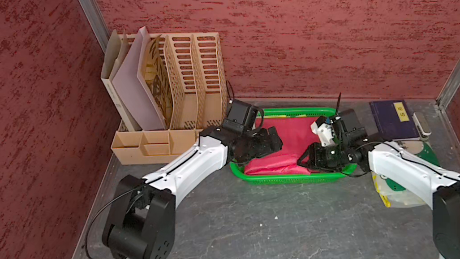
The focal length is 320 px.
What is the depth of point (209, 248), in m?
0.878
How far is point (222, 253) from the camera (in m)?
0.870
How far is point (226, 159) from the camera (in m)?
0.664
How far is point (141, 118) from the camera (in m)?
0.998
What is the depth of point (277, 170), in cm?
92.8
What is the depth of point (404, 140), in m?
1.088
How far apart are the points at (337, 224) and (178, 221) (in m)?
0.456
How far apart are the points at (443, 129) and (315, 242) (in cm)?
65.7
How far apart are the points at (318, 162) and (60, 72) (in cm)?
70.9
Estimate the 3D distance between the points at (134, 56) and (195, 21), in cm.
21.6
